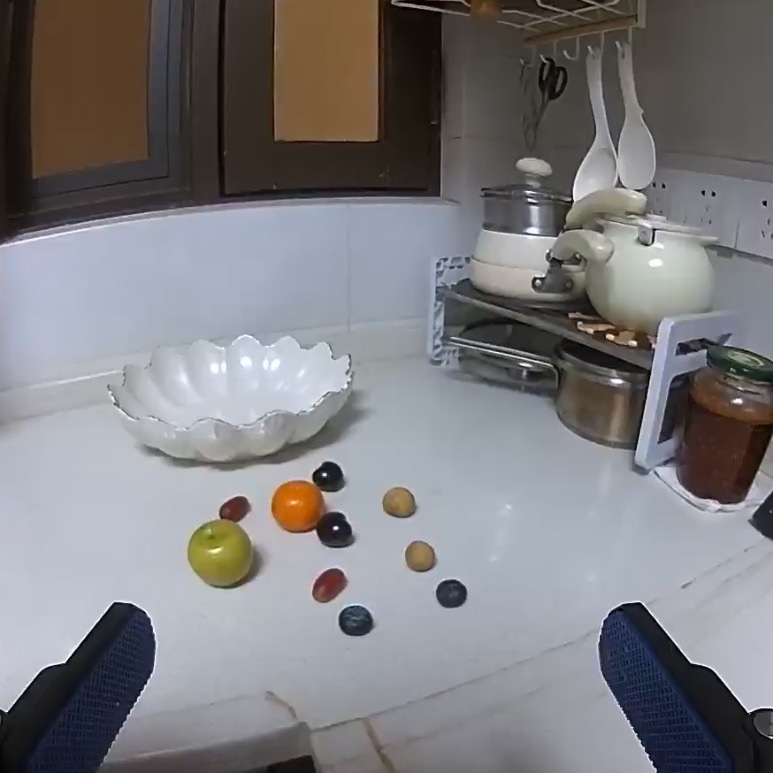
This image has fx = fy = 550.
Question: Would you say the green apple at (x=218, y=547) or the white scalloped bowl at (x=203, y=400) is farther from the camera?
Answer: The white scalloped bowl.

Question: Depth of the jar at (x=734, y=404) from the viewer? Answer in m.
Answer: 0.430 m.

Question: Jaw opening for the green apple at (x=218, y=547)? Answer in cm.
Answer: 4.9 cm.

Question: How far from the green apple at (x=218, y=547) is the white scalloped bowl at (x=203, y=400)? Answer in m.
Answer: 0.353 m.

